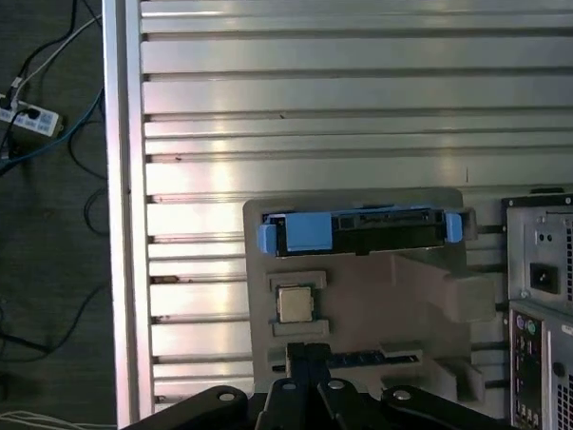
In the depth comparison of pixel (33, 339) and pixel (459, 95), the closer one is pixel (459, 95).
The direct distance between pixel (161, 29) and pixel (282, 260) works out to 256 millimetres.
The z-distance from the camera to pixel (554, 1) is 382 millimetres.
